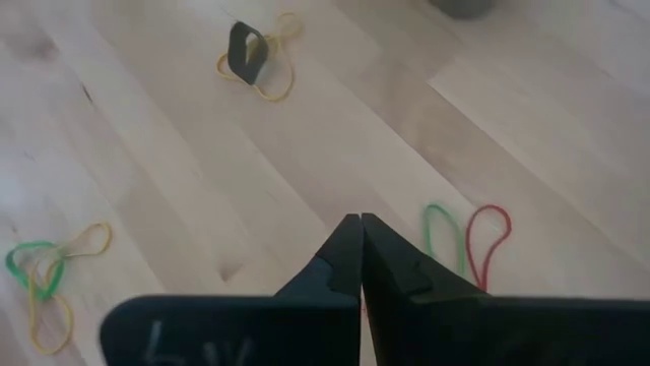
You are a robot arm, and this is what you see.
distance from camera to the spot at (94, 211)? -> 31.2cm
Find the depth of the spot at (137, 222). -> 30.1cm
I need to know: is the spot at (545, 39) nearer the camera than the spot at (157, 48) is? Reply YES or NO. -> YES
